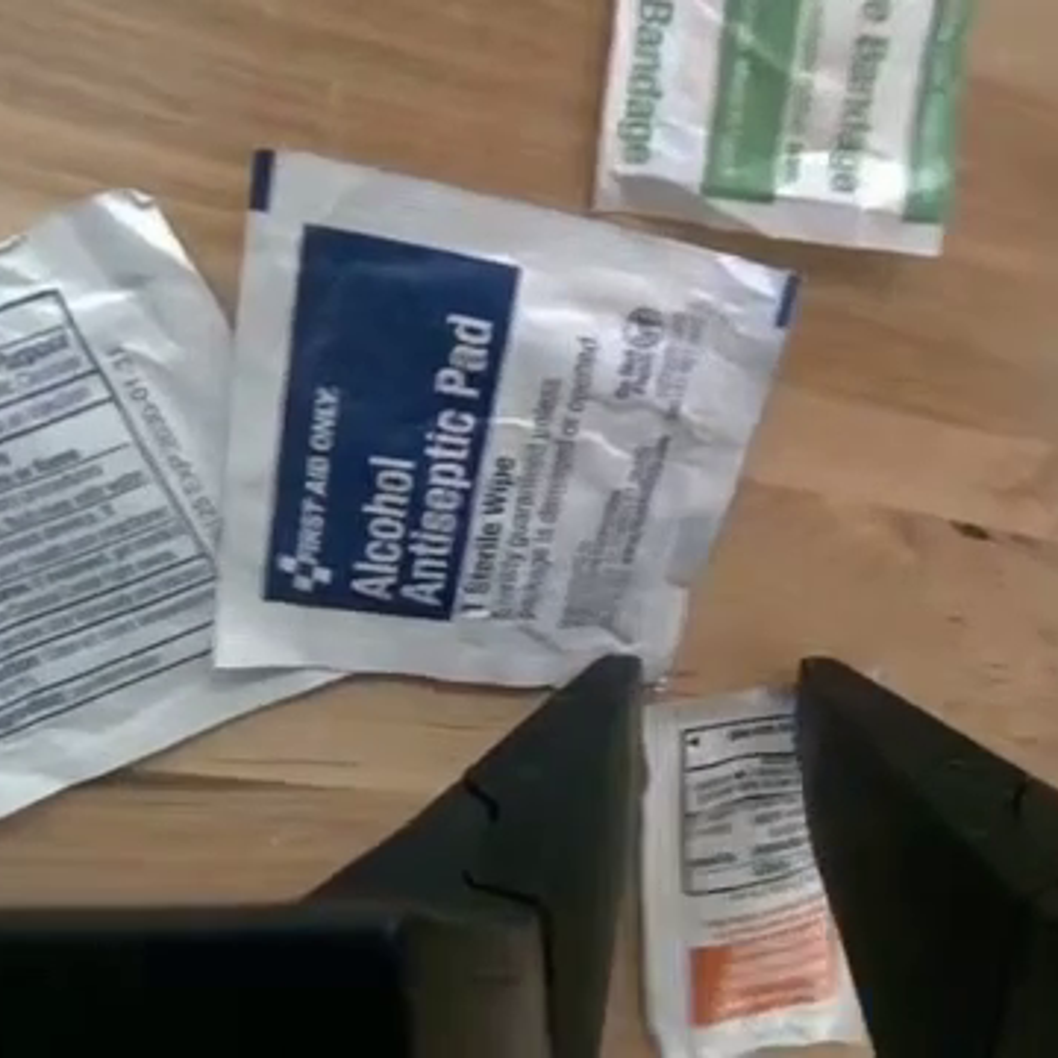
Give me the range from the camera to the red-printed packet at (747, 971).
A) 25 centimetres B) 13 centimetres
Answer: B
Tell me if the blue-printed packet at (506, 357) would slide into a 2.8 centimetres opening without touching the sides.
A) No B) Yes
Answer: A
How far does the blue-printed packet at (506, 357) sit from the red-printed packet at (747, 971)?
A) 9 centimetres B) 19 centimetres C) 4 centimetres
Answer: A
